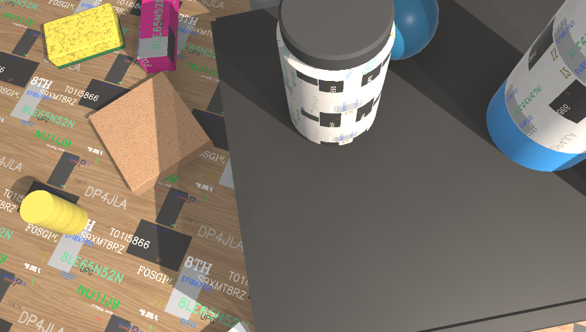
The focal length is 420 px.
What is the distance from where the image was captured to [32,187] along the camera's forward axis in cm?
56.8

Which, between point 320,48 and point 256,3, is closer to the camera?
point 320,48

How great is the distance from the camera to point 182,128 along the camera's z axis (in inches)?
21.96

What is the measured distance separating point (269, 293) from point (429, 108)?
0.689 feet

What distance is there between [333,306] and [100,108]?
462 mm

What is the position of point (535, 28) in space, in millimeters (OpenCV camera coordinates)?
(227, -129, 389)

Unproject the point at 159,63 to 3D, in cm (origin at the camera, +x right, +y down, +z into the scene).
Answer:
(-19.1, -14.7, 59.5)

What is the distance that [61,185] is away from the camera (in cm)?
56.6

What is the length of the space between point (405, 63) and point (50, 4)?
60.3 centimetres

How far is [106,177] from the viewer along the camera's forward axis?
0.565 metres

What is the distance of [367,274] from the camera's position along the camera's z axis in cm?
32.5

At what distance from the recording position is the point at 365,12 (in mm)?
251

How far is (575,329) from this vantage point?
18.12 inches

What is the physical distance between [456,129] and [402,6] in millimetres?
114

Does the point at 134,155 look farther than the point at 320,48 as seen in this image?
Yes

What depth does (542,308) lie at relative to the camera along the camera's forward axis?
308mm

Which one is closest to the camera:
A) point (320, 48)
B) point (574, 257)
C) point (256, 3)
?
point (320, 48)

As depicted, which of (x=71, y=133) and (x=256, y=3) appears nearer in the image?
(x=256, y=3)

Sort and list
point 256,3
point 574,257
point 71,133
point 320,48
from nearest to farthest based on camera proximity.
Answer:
point 320,48, point 574,257, point 256,3, point 71,133

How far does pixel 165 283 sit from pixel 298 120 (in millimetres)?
295

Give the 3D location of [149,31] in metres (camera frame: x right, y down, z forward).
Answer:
(-0.206, -0.193, 0.595)

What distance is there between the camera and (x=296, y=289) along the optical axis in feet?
1.067

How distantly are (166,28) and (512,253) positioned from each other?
518mm
